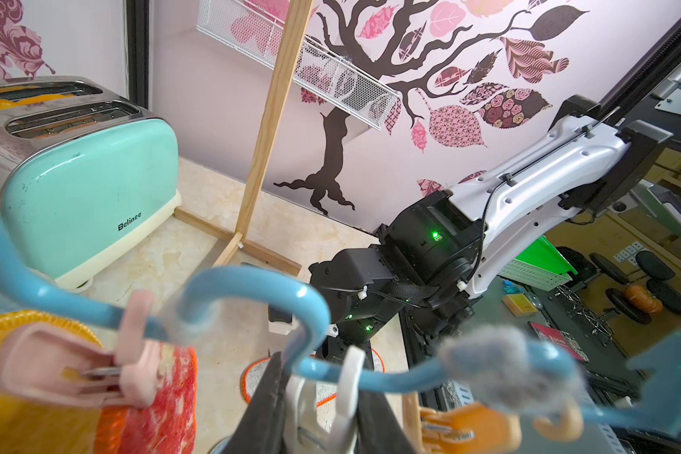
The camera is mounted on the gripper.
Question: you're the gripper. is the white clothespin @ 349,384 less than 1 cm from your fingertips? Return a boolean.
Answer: False

